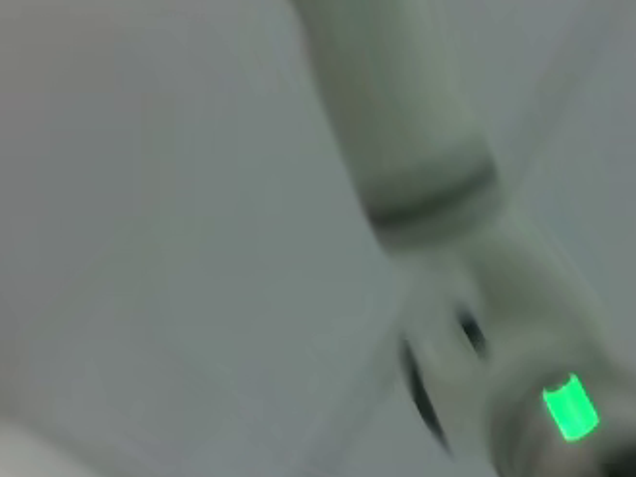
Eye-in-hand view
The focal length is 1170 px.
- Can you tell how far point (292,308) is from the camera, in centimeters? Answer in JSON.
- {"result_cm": 63.1}
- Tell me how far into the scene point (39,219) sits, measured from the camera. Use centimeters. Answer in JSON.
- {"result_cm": 60.6}
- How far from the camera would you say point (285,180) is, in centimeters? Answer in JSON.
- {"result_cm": 61.5}
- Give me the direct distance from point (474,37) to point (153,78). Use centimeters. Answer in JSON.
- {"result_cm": 16.1}
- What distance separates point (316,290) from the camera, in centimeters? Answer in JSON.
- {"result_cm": 62.9}
